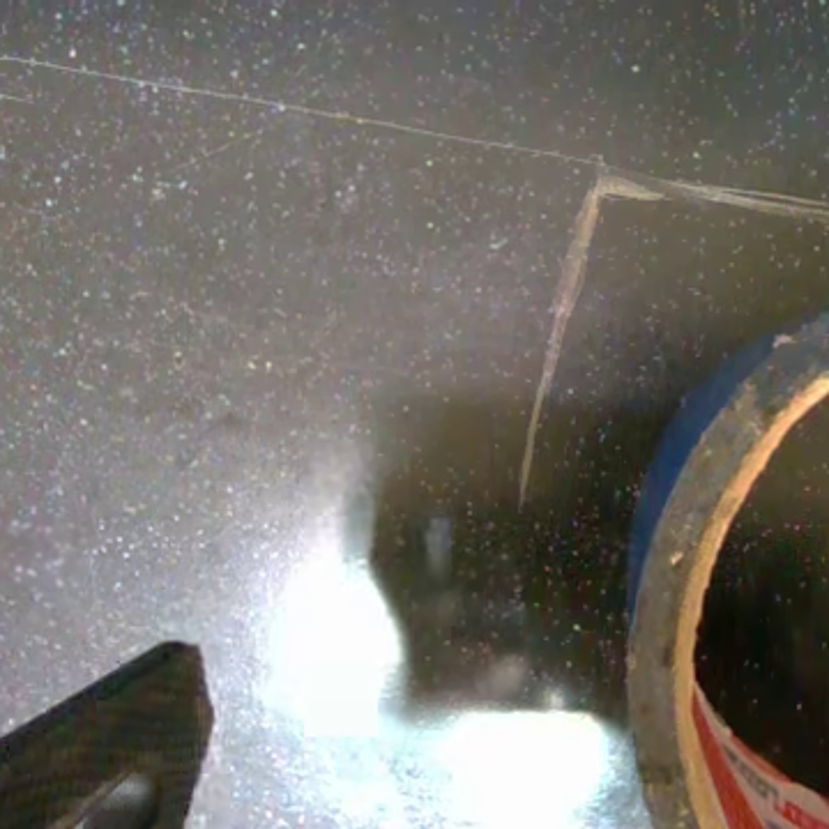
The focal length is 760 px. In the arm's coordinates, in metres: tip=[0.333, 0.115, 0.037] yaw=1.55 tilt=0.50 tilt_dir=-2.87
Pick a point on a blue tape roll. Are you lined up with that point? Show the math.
Blue tape roll: at (710, 493)
Where the gripper would land: (551, 593)
Offset right in the picture ≈ 0.019 m
Offset up in the picture ≈ 0.025 m
Picture right, in the arm's axes = (cos(yaw), sin(yaw)) = (cos(1.55), sin(1.55)) = (0.021, 1.000)
Picture up, in the arm's axes = (-sin(yaw), cos(yaw)) = (-1.000, 0.021)
Move = offset right × picture right + offset up × picture up = 0.019 × (0.021, 1.000) + 0.025 × (-1.000, 0.021) = (-0.025, 0.020) m
Goal = tip + move = (0.333, 0.115) + (-0.025, 0.020) = (0.308, 0.135) m
Length of the move = √((-0.025)² + 0.020²) = 0.032 m
Lined up (within 0.02 m)? 0.032 ≥ 0.02, so no
